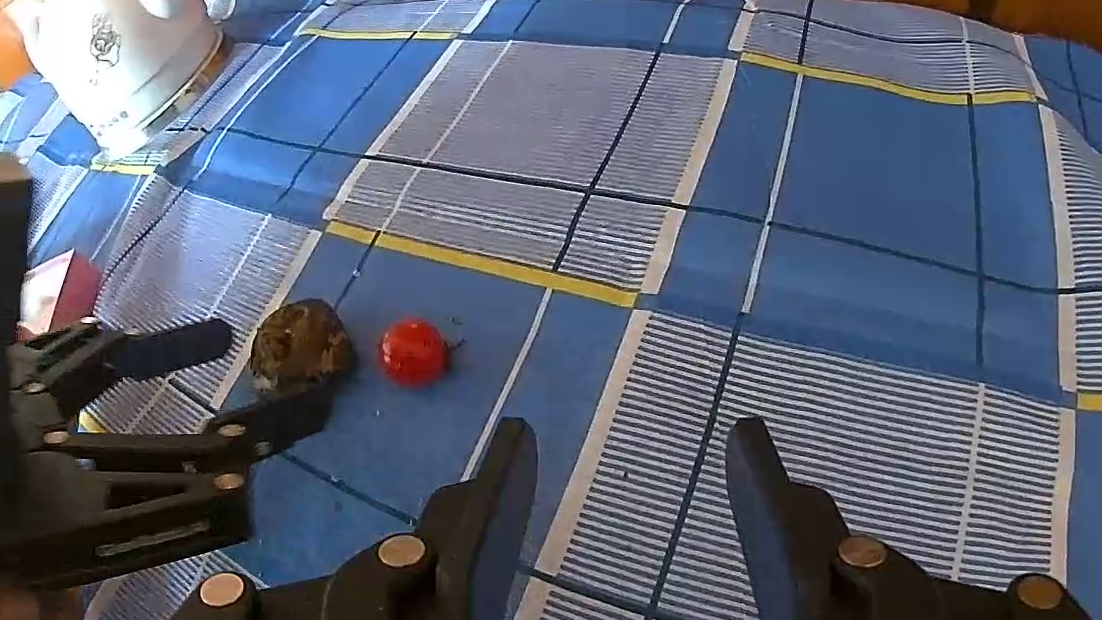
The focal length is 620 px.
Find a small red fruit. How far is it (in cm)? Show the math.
Location: (412, 349)
Edges: (414, 319), (414, 386)
Size in pixels = 386 − 319 = 67 px
Real size ≈ 2.6 cm
Distance = focal length × real size ÷ size in pixels = 620 × 2.6 ÷ 67 = 24.1 cm
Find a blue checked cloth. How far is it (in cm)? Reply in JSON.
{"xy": [1068, 318], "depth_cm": 20.5}
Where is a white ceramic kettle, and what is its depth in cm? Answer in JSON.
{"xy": [140, 65], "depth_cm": 33.9}
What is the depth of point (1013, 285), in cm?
22.0
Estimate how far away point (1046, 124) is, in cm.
24.7
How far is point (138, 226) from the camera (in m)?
0.296
